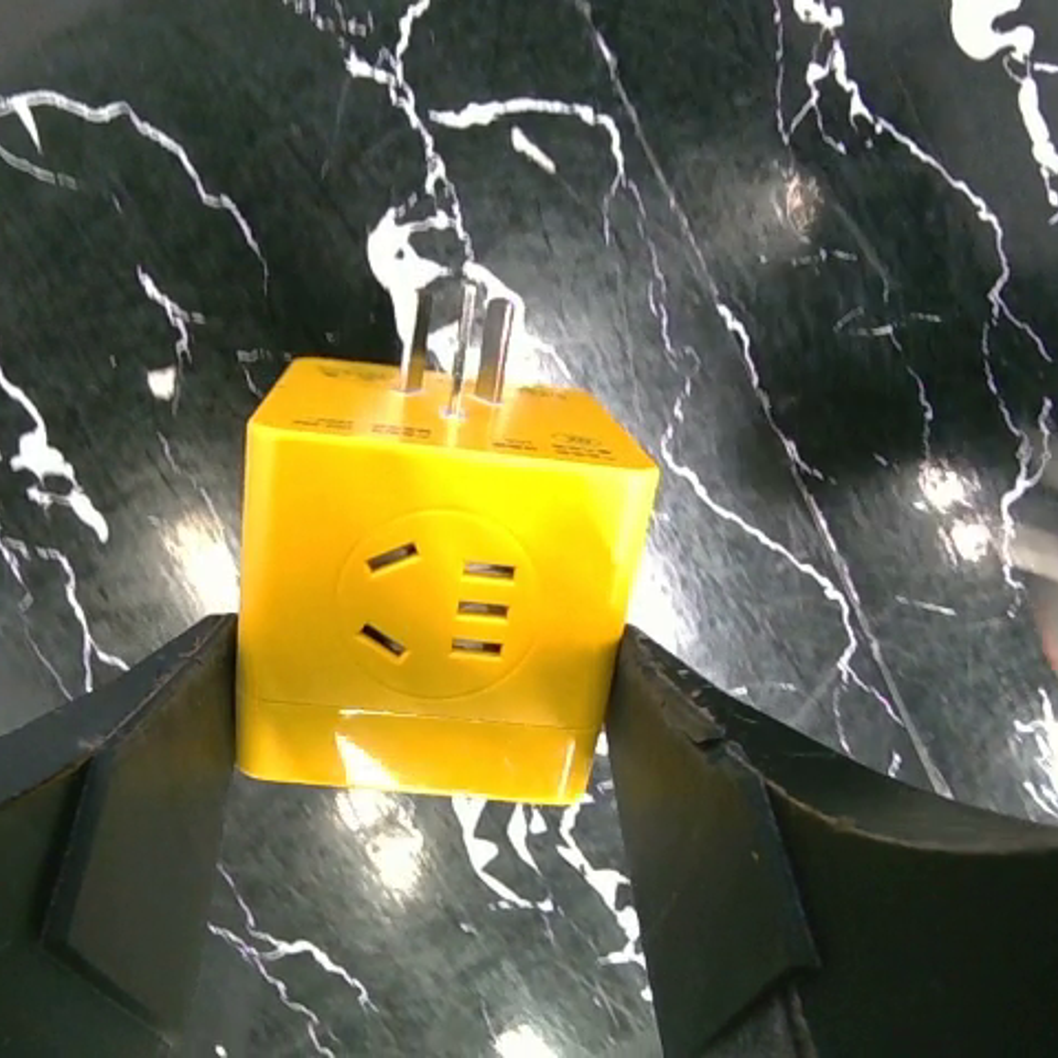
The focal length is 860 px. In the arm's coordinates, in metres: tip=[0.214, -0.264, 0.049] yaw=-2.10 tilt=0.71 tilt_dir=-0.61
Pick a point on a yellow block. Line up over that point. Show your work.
Yellow block: at (441, 560)
Going straight down, the gripper lands at: (426, 648)
Gap right in the picture ≈ 0.001 m
Gap up in the picture ≈ 0.019 m
Picture right, in the arm's axes = (cos(yaw), sin(yaw)) = (cos(-2.10), sin(-2.10)) = (-0.505, -0.863)
Picture up, in the arm's axes = (-sin(yaw), cos(yaw)) = (0.863, -0.505)
Move = gap right × picture right + gap up × picture up = 0.001 × (-0.505, -0.863) + 0.019 × (0.863, -0.505) = (0.016, -0.010) m
Goal = tip + move = (0.214, -0.264) + (0.016, -0.010) = (0.230, -0.274) m
Distance to move = √(0.016² + (-0.010)²) = 0.019 m
Already lined up (within 0.02 m)? 0.019 < 0.02, so yes
